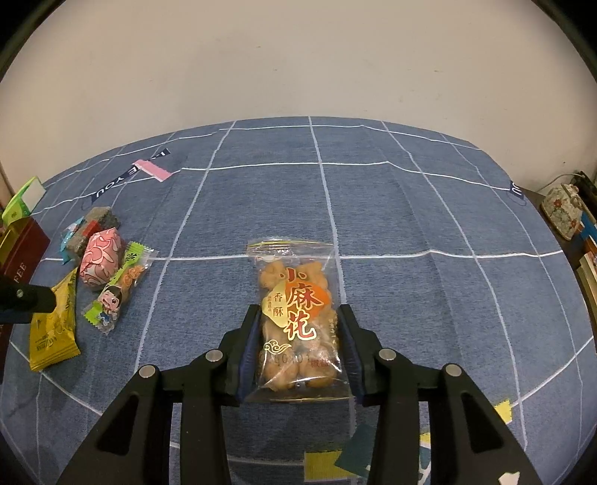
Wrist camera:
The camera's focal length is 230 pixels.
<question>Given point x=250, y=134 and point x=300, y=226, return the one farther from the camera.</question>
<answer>Point x=250, y=134.</answer>
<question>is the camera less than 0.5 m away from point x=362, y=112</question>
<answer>Yes.</answer>
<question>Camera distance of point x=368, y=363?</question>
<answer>Approx. 0.072 m.</answer>
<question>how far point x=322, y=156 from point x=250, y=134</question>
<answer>Approx. 0.122 m.</answer>
